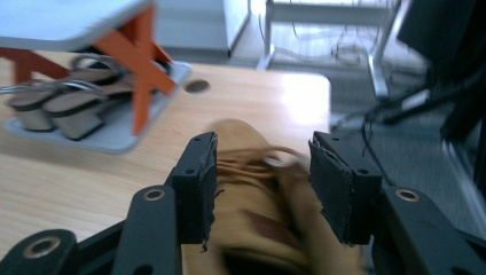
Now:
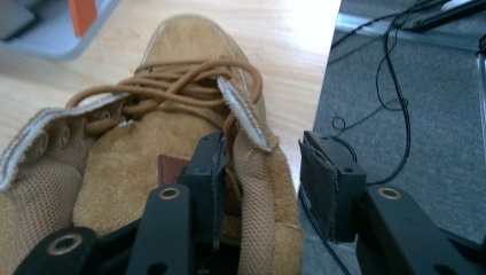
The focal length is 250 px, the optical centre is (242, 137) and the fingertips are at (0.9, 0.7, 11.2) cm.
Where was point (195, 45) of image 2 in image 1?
[239, 138]
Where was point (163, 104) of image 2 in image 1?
[231, 178]
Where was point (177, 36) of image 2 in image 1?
[225, 133]
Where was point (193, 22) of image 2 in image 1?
[234, 124]
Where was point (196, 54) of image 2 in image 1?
[241, 144]
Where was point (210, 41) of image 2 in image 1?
[249, 136]
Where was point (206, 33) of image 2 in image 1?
[245, 131]
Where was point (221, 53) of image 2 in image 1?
[259, 143]
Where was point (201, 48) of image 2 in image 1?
[243, 140]
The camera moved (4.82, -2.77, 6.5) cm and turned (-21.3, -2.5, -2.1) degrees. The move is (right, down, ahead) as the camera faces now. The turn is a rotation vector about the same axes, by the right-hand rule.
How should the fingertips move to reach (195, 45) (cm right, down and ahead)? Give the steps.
Same point in image 1: (239, 138)
Lens distortion: small
Corrected for the turn = (239, 138) rotated by (21.3, 2.5, 2.1) degrees = (252, 41)
Parallax in x = 252 - 195 = 57 px
Pixels from centre = 252 - 242 = 10 px
Depth = (focal length * move right - pixels from centre * move ahead) / parallax = (250 * 4.82 - 10 * 6.5) / 57 = (1205 - 65) / 57 = 1140 / 57 = 20.0 cm
Right of the camera = (x - centre x) * depth / focal length = (195 - 242) * 20.0 / 250 = -3.8 cm
Down from the camera = (y - centre y) * depth / focal length = (45 - 137) * 20.0 / 250 = -7.4 cm
From the fingertips = (right, down, depth) - fingertips = (-3.8, -7.4, 20.0) - (0.9, 0.7, 11.2) = (-4.7, -8.1, 8.8) cm
Between the fingers? no
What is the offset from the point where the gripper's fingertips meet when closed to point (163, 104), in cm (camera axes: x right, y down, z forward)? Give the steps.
Same point in image 1: (231, 178)
Lens distortion: small
Corrected for the turn = (231, 178) rotated by (21.3, 2.5, 2.1) degrees = (242, 84)
Parallax in x = 242 - 163 = 79 px
Pixels from centre = 242 - 242 = 0 px
Depth = (focal length * move right - pixels from centre * move ahead) / parallax = (250 * 4.82 - 0 * 6.5) / 79 = (1205 - 0) / 79 = 1205 / 79 = 15.3 cm
Right of the camera = (x - centre x) * depth / focal length = (163 - 242) * 15.3 / 250 = -4.8 cm
Down from the camera = (y - centre y) * depth / focal length = (104 - 137) * 15.3 / 250 = -2.0 cm
From the fingertips = (right, down, depth) - fingertips = (-4.8, -2.0, 15.3) - (0.9, 0.7, 11.2) = (-5.7, -2.7, 4.1) cm
Between the fingers? no
